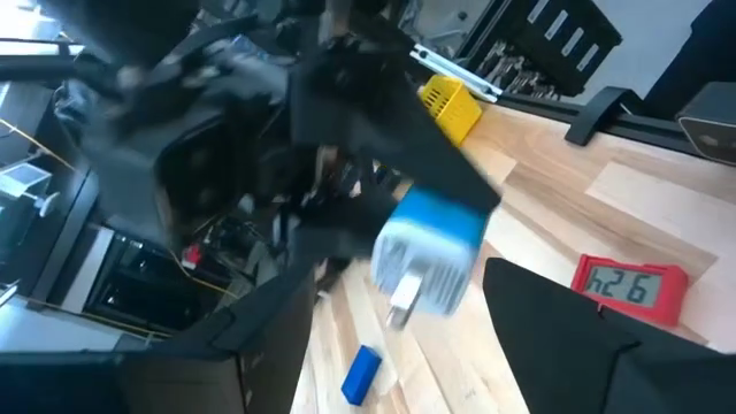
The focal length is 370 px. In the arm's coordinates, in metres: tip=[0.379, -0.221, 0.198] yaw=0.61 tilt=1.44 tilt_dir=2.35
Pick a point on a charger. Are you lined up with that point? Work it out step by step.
Charger: pixel (428, 255)
Where the gripper would land if lowered vertically: below the image
Gap right in the image: about 0.004 m
Gap up in the image: about 0.012 m
Image right, in the arm's axes = (cos(yaw), sin(yaw)) = (cos(0.61), sin(0.61)) = (0.820, 0.573)
Image up, in the arm's axes = (-sin(yaw), cos(yaw)) = (-0.573, 0.820)
Move = gap right * image right + gap up * image up = 0.004 * (0.820, 0.573) + 0.012 * (-0.573, 0.820) = (-0.004, 0.012) m
New position = tip + move = (0.379, -0.221) + (-0.004, 0.012) = (0.375, -0.209) m
Length of the move = sqrt((-0.004)^2 + 0.012^2) = 0.013 m
Lined up (within 0.02 m)? 0.013 < 0.02, so yes
